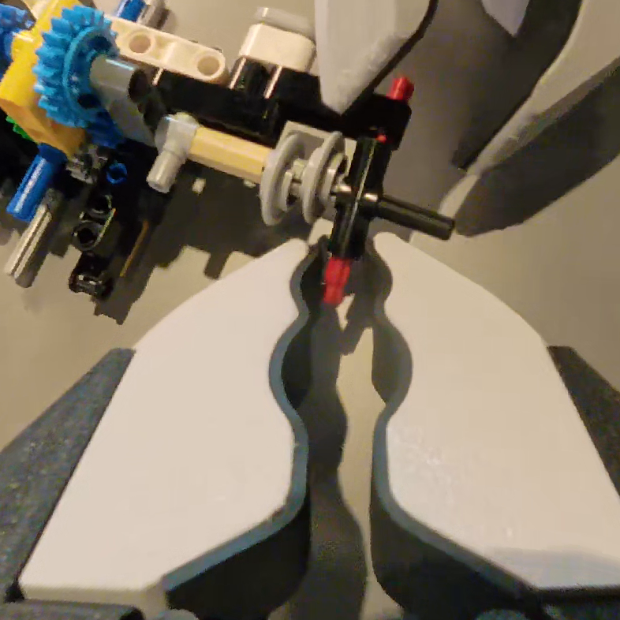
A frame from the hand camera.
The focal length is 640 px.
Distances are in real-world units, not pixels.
Kindly provide the distance between the point at x=196, y=19 and the point at x=240, y=440. Answer: Close to 14.5 centimeters.
Depth-wise, the point at x=578, y=73 or the point at x=196, y=19: which comes first? Answer: The point at x=578, y=73 is closest.
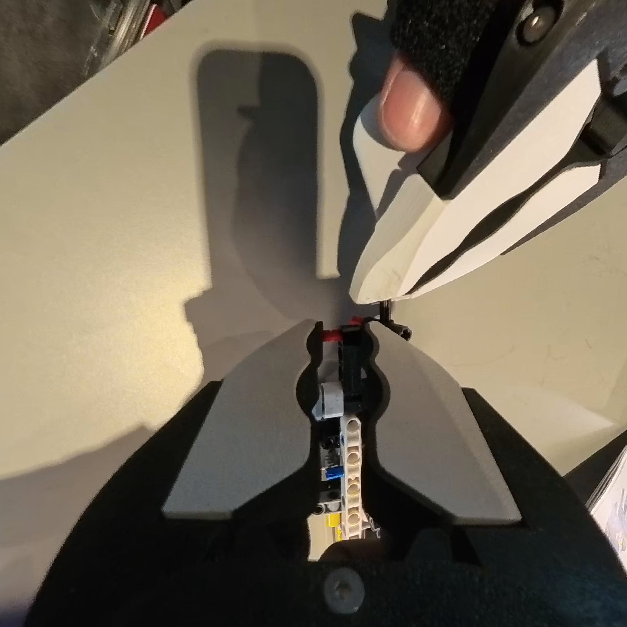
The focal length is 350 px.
Kindly provide the distance between the point at x=275, y=77 and the point at x=303, y=164. Answer: Close to 3.3 centimeters.
Depth-wise, the point at x=249, y=467 or the point at x=17, y=120: which comes first? Answer: The point at x=249, y=467 is closest.
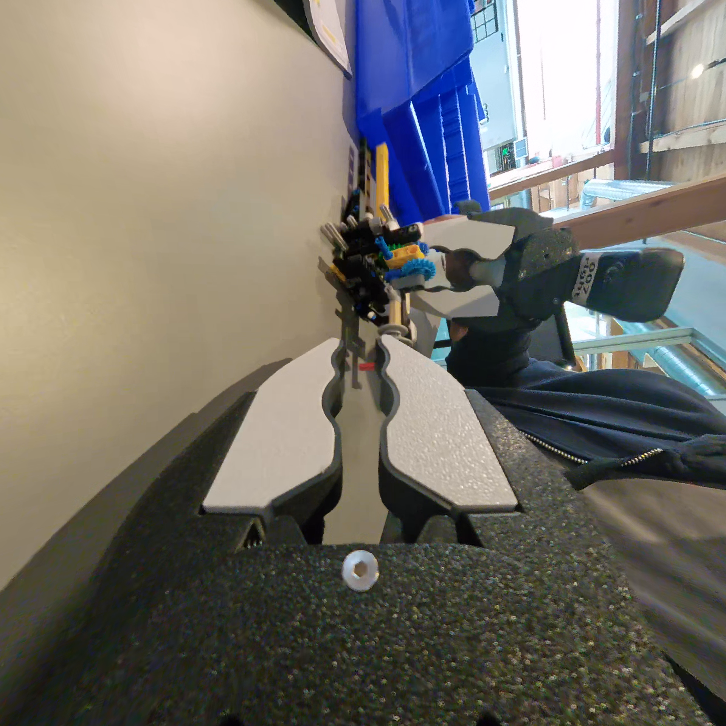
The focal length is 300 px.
Kindly provide the distance between the red pin at x=365, y=366 and the lego model at x=365, y=267. Answer: Close to 7.0 centimeters.
Depth-wise, the point at x=19, y=625 or the lego model at x=365, y=267: which comes first? Answer: The point at x=19, y=625 is closest.
